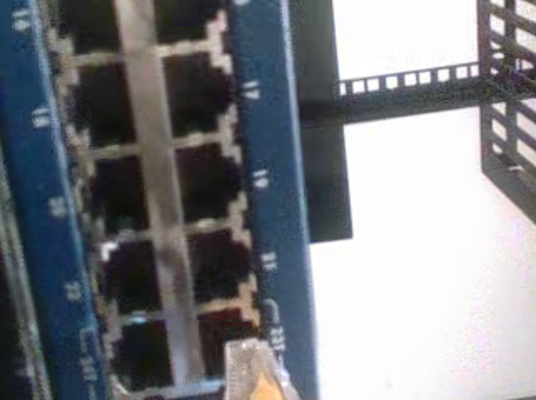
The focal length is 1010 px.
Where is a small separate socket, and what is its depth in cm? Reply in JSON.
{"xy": [209, 177], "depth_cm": 15.8}
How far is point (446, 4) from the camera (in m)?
3.087
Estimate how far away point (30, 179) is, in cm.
15.2
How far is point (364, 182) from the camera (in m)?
3.585
